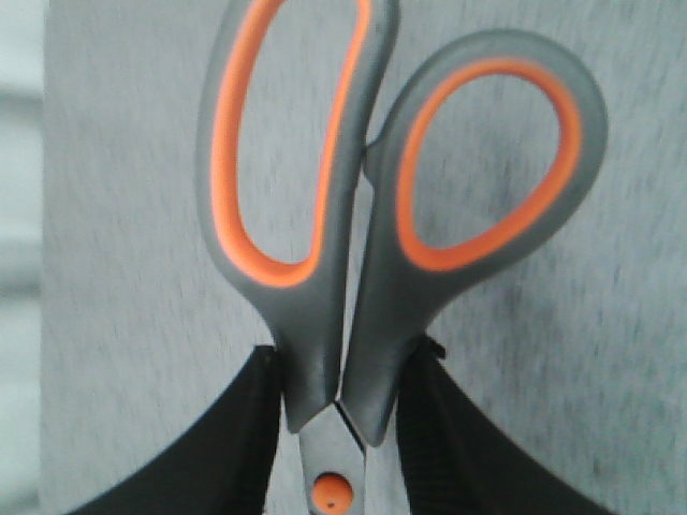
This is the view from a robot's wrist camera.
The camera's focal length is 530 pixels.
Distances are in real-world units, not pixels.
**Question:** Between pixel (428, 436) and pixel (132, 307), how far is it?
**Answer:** 32.5 cm

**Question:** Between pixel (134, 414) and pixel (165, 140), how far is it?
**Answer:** 18.8 cm

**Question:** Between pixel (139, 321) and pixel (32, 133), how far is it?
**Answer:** 18.6 cm

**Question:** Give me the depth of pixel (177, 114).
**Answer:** 35.6 cm

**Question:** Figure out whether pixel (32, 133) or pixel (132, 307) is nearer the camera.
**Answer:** Pixel (132, 307)

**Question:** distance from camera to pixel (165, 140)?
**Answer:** 36.0 cm

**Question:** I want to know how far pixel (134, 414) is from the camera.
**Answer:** 36.4 cm

